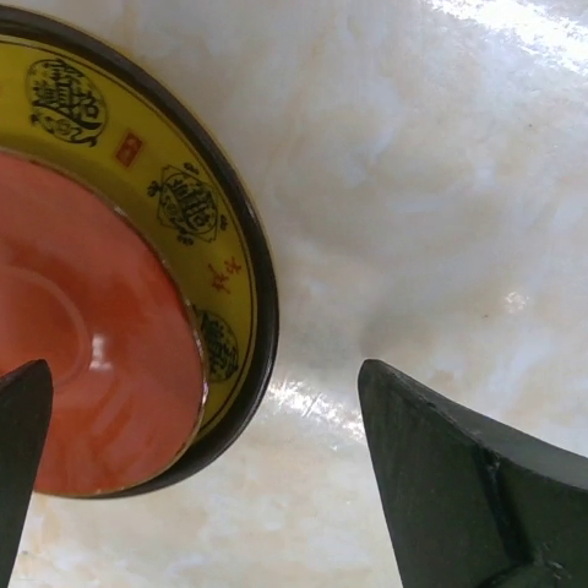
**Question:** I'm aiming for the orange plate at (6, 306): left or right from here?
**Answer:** Left

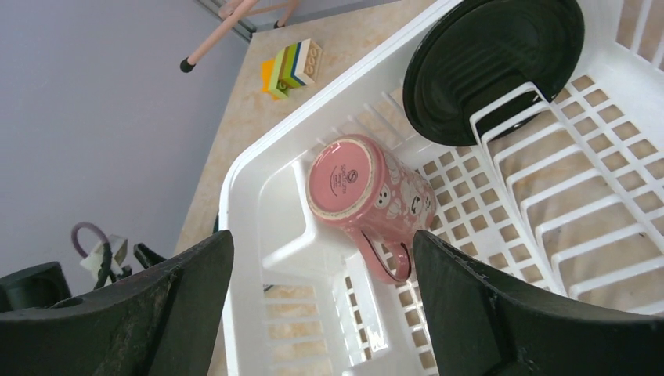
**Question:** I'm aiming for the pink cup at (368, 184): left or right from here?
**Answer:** Right

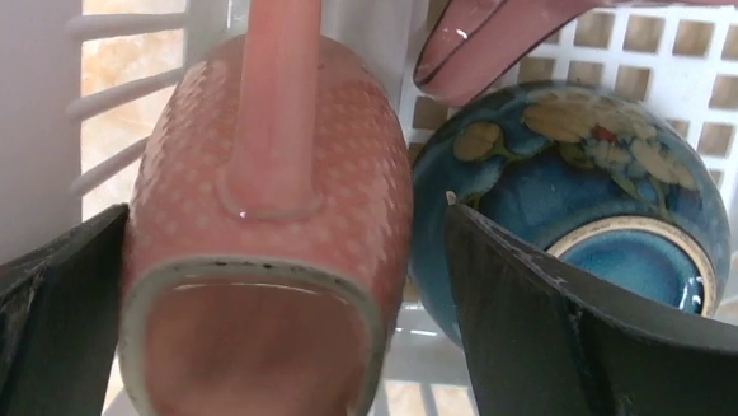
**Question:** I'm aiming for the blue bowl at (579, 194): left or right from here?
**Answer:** Right

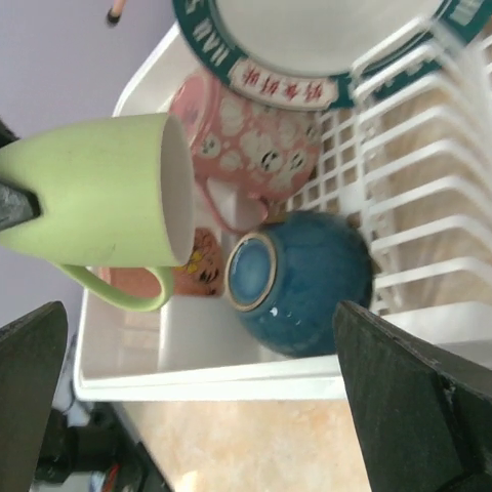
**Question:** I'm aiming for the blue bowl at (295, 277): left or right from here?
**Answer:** Right

